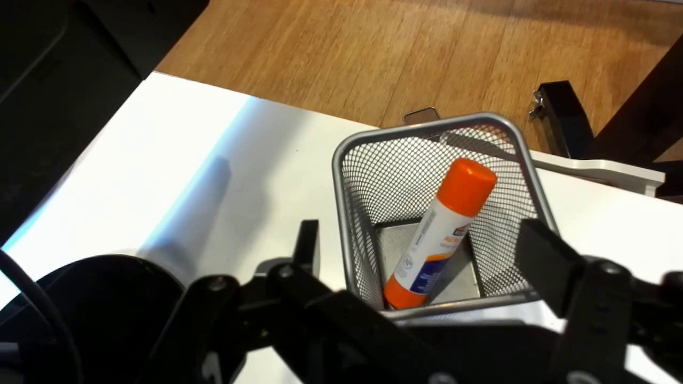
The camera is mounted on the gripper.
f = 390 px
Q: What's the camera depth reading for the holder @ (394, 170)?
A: 24.4 cm
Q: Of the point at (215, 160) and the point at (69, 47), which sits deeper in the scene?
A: the point at (215, 160)
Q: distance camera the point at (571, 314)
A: 9.0 cm
